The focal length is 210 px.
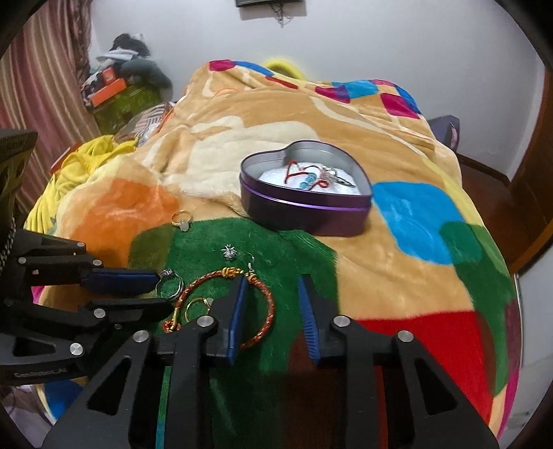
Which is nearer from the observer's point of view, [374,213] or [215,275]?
[215,275]

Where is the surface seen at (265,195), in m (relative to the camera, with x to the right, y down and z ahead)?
(-0.003, -0.022, 0.143)

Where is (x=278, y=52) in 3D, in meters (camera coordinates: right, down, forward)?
(0.059, -1.126, 1.019)

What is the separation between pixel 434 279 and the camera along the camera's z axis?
11.2 cm

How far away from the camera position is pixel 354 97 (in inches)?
21.19

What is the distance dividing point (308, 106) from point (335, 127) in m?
0.060

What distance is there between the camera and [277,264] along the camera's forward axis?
0.138m

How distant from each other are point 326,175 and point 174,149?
216mm

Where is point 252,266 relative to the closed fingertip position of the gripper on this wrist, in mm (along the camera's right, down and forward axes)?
(-12, -12, 10)

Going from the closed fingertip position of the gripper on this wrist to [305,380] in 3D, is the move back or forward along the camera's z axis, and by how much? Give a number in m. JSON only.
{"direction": "back", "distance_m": 0.041}

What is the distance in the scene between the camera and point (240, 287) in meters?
0.106

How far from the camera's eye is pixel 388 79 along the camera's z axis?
938mm

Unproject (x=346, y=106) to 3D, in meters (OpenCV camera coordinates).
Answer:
(0.224, -0.356, 0.518)

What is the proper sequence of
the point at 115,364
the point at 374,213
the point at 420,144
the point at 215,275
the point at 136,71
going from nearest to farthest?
the point at 115,364 < the point at 215,275 < the point at 374,213 < the point at 420,144 < the point at 136,71

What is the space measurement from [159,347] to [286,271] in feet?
0.290

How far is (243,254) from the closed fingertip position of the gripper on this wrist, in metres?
0.032

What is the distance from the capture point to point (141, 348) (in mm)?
58

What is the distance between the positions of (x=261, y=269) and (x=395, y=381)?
103mm

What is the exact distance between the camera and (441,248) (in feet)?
0.426

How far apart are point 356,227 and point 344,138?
6.40 inches

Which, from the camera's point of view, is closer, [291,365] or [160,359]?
[160,359]

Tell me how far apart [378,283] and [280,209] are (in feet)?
0.263

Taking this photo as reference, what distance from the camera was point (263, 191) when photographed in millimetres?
143

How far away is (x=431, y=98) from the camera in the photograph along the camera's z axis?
89.6 centimetres

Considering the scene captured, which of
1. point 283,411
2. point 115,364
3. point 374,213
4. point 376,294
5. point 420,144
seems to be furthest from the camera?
point 420,144

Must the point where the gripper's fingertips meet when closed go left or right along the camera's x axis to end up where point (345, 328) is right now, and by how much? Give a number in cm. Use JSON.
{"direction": "right", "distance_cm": 2.8}
